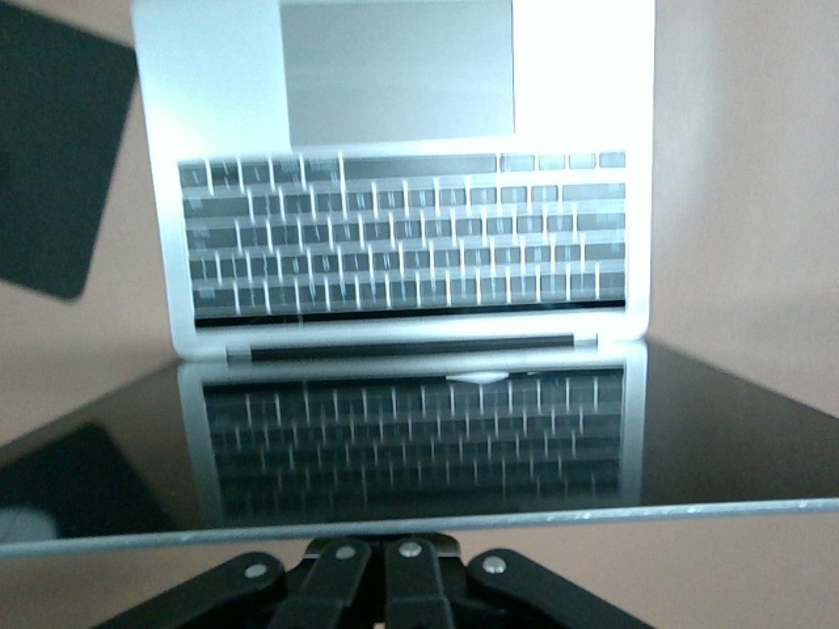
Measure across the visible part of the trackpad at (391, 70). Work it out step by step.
Actual size ~ 13.3 cm
Opposite edges: (286, 75), (512, 65)
Apparent size = sqrt((512 - 286)**2 + (75 - 65)**2) = 226 px
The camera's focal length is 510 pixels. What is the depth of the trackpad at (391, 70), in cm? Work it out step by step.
Distance from the camera = focal length * actual size / apparent size = 510 * 13.3 / 226 = 30.0 cm
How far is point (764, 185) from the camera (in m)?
0.316
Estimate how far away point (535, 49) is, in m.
0.296
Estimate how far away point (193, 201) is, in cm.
30.5
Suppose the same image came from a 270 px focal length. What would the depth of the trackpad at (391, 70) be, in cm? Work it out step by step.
Distance from the camera = focal length * actual size / apparent size = 270 * 13.3 / 226 = 15.9 cm
